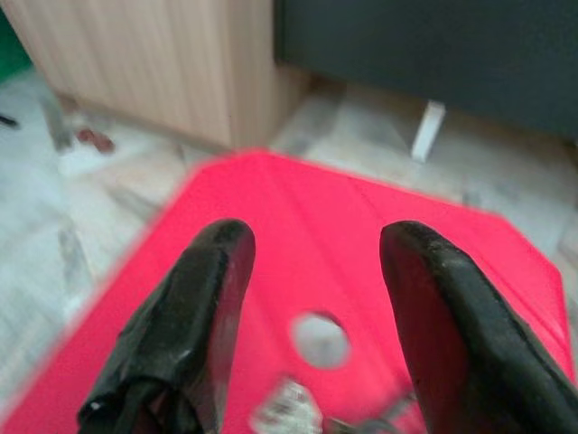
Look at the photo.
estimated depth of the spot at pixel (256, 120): 0.838 meters
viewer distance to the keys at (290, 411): 0.173 meters
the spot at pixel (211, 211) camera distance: 0.262 meters
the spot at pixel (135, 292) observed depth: 0.220 meters
